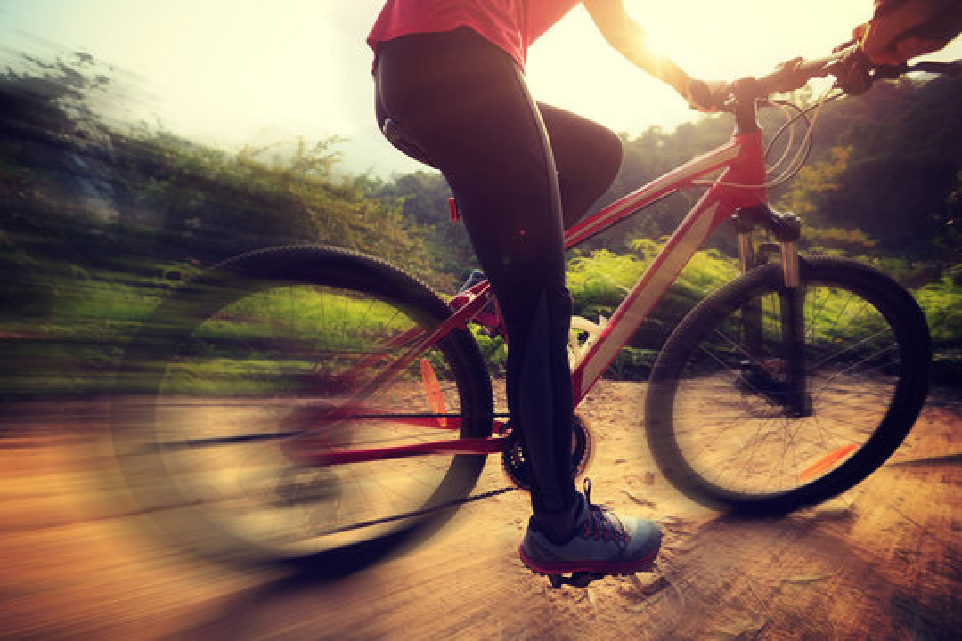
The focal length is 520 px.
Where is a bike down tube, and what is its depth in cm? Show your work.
Position in the image: (679, 244)
Edge pixels: (576, 405), (750, 134)
Span in the image = sqrt((750 - 576)^2 + (405 - 134)^2) = 322 px
Actual span ≈ 68.1 cm
Distance = focal length * actual span / span in the image = 520 * 68.1 / 322 = 110.0 cm
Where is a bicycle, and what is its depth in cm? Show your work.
Position in the image: (407, 365)
Edge pixels: (122, 437), (920, 316)
Span in the image = sqrt((920 - 122)^2 + (437 - 316)^2) = 807 px
Actual span ≈ 160.3 cm
Distance = focal length * actual span / span in the image = 520 * 160.3 / 807 = 103.3 cm
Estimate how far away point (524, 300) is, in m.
0.83
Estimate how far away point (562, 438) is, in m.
0.87
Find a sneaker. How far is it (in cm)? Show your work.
Position in the image: (594, 543)
Edge pixels: (519, 551), (660, 536)
Span in the image = sqrt((660 - 519)^2 + (551 - 536)^2) = 142 px
Actual span ≈ 24.5 cm
Distance = focal length * actual span / span in the image = 520 * 24.5 / 142 = 89.7 cm
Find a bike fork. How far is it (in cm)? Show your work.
Position in the image: (788, 312)
Edge pixels: (765, 205), (788, 415)
Span in the image = sqrt((788 - 765)^2 + (415 - 205)^2) = 211 px
Actual span ≈ 47.0 cm
Distance = focal length * actual span / span in the image = 520 * 47.0 / 211 = 115.8 cm
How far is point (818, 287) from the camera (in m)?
1.14
